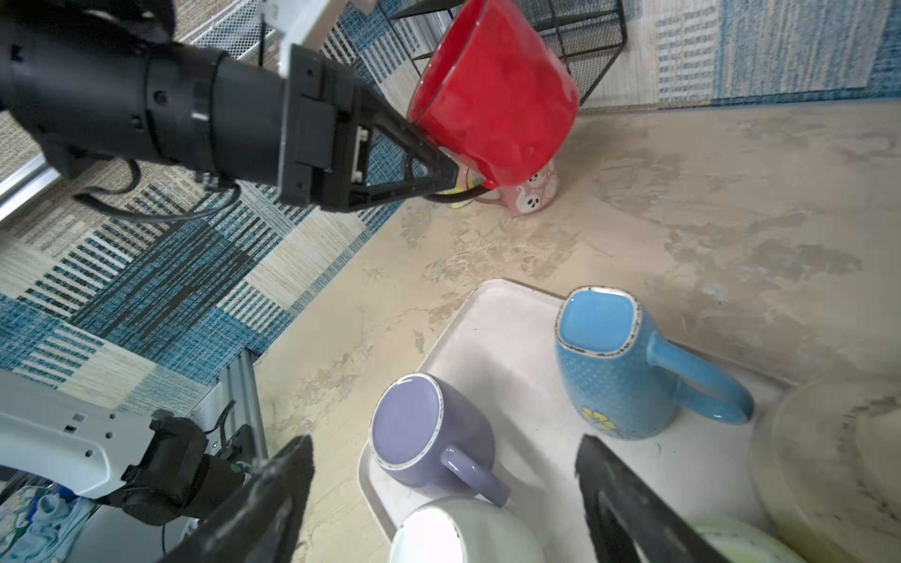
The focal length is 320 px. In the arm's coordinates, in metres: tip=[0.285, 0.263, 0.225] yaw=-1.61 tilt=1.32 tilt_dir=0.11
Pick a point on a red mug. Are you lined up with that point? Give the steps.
Red mug: pixel (495, 98)
Spot straight below the gripper: (590, 557)
Error right in the image ~ 0.049 m, ignoring height (the point only appears left of the landing spot because of the viewpoint)
Error up in the image ~ 0.160 m
Image right, in the arm's axes = (cos(yaw), sin(yaw)) = (cos(-1.61), sin(-1.61)) = (-0.039, -0.999)
Image up, in the arm's axes = (-sin(yaw), cos(yaw)) = (0.999, -0.039)
Move = error right * image right + error up * image up = 0.049 * (-0.039, -0.999) + 0.160 * (0.999, -0.039) = (0.158, -0.055) m
New position = tip + move = (0.285, 0.263) + (0.158, -0.055) = (0.443, 0.208) m
Distance to move = sqrt(0.158**2 + (-0.055)**2) = 0.167 m
Lined up (within 0.02 m)? 0.167 >= 0.02, so no
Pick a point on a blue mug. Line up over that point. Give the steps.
Blue mug: pixel (630, 376)
Spot straight below the gripper: (590, 557)
Error right in the image ~ 0.063 m
Error up in the image ~ 0.067 m
Image right, in the arm's axes = (cos(yaw), sin(yaw)) = (cos(-1.61), sin(-1.61)) = (-0.039, -0.999)
Image up, in the arm's axes = (-sin(yaw), cos(yaw)) = (0.999, -0.039)
Move = error right * image right + error up * image up = 0.063 * (-0.039, -0.999) + 0.067 * (0.999, -0.039) = (0.064, -0.066) m
New position = tip + move = (0.285, 0.263) + (0.064, -0.066) = (0.349, 0.197) m
Distance to move = sqrt(0.064**2 + (-0.066)**2) = 0.092 m
Lined up already (within 0.02 m)? 0.092 >= 0.02, so no
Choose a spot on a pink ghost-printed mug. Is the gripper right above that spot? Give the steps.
Pink ghost-printed mug: pixel (527, 198)
Spot straight below the gripper: (590, 557)
Error right in the image ~ 0.039 m, ignoring height (the point only appears left of the landing spot because of the viewpoint)
Error up in the image ~ 0.354 m
Image right, in the arm's axes = (cos(yaw), sin(yaw)) = (cos(-1.61), sin(-1.61)) = (-0.039, -0.999)
Image up, in the arm's axes = (-sin(yaw), cos(yaw)) = (0.999, -0.039)
Move = error right * image right + error up * image up = 0.039 * (-0.039, -0.999) + 0.354 * (0.999, -0.039) = (0.352, -0.053) m
New position = tip + move = (0.285, 0.263) + (0.352, -0.053) = (0.637, 0.210) m
Distance to move = sqrt(0.352**2 + (-0.053)**2) = 0.356 m
Lined up (within 0.02 m)? 0.356 >= 0.02, so no
